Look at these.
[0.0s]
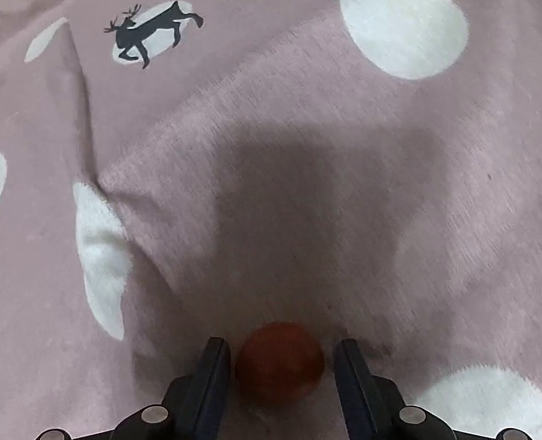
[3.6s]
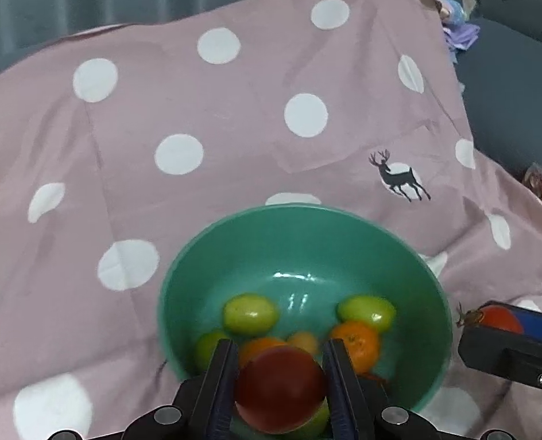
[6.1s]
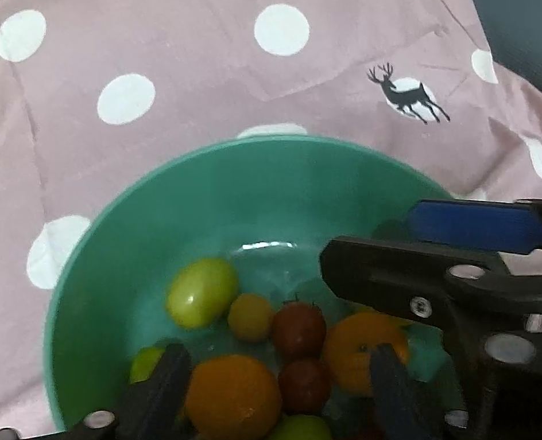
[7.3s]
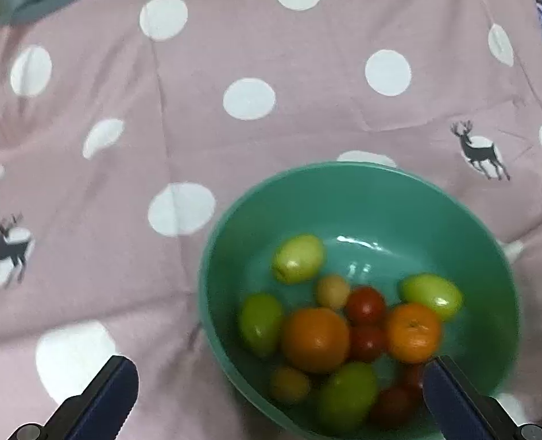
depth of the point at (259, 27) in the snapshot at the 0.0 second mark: 7.5 inches
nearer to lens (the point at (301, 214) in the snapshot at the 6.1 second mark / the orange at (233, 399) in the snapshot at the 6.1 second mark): The orange at (233, 399) in the snapshot at the 6.1 second mark
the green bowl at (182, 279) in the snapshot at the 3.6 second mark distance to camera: 10.0 inches
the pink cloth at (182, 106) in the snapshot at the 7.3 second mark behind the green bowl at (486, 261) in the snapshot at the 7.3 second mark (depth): 8.7 inches
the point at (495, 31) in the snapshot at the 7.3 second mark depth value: 15.6 inches
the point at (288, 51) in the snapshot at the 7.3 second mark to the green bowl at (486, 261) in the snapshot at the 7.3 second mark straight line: 15.1 inches
